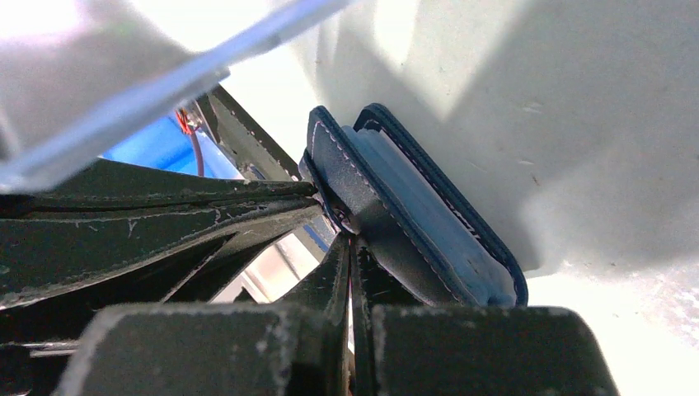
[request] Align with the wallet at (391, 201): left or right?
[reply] Right
